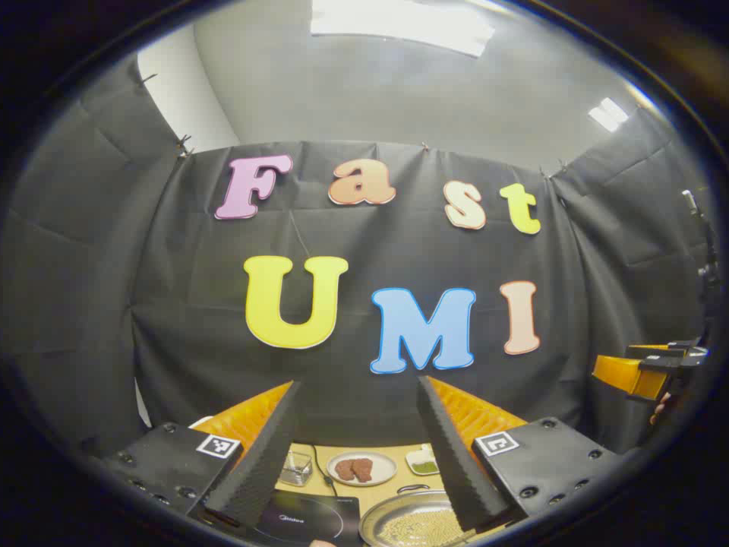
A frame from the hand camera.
Operator: How far away does the spot at (537, 343) sit from the point where this was shot, in cm? Round it. Don't use digits.
Robot: Eighty-one centimetres
Operator: Judging from the image, how far is the spot at (310, 255) from the spot at (335, 298), in cm? Round it. Don't use digits.
Robot: Twenty centimetres
Operator: Please determine how far apart the spot at (291, 343) and the spot at (218, 228) are. Give it in cm. Round it. Don't use digits.
Robot: Sixty centimetres
Operator: Which is closer: the spot at (245, 431), the spot at (304, 355)?
Robot: The spot at (245, 431)
Operator: Looking at this photo, what's the depth of the spot at (310, 255), in cm? Round it. Don't use digits.
Robot: Eighty-six centimetres
Operator: I want to know how far the spot at (245, 431) is from the spot at (537, 343). Give it in cm. Round it. Don't use digits.
Robot: One hundred twelve centimetres
Operator: Tell me the distance from the camera to the spot at (218, 228). Give it in cm. Round it. Don't use digits.
Robot: Eighty-five centimetres
